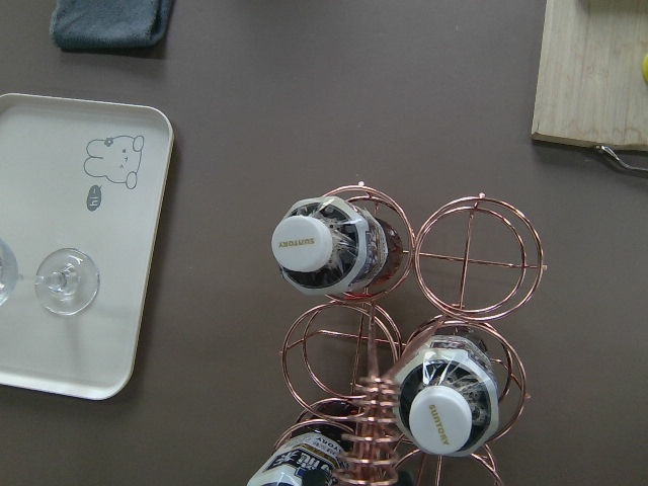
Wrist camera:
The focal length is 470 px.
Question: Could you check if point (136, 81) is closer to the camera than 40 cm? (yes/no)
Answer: no

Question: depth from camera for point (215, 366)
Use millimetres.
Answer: 478 mm

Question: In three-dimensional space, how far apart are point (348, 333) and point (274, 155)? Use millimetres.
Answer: 202 mm

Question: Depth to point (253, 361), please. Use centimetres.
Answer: 47.6 cm

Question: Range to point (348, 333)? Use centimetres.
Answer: 47.3 cm

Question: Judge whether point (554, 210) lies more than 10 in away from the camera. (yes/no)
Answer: yes

